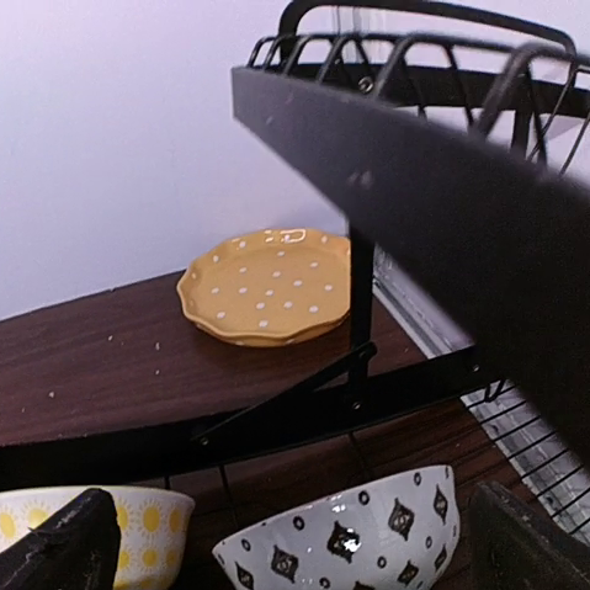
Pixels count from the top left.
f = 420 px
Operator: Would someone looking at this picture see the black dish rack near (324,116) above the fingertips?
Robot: Yes.
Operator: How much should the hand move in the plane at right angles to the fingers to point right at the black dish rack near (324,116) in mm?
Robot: In the plane perpendicular to the gripper's axis, the tool must move to align with the black dish rack near (324,116) by 5 millimeters right and 88 millimeters up.
